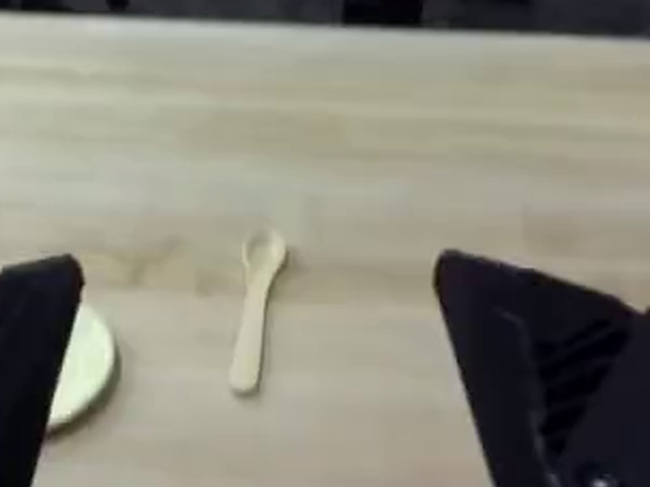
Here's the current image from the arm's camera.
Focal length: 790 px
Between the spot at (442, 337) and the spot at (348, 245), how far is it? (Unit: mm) Just about 79 mm.
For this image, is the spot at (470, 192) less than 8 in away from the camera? no
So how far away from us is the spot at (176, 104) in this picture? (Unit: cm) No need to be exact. The camera is 54 cm from the spot at (176, 104).
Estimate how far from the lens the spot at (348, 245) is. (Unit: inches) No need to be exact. I'd estimate 17 in.
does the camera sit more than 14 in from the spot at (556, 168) yes
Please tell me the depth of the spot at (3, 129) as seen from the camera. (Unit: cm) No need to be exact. About 51 cm.
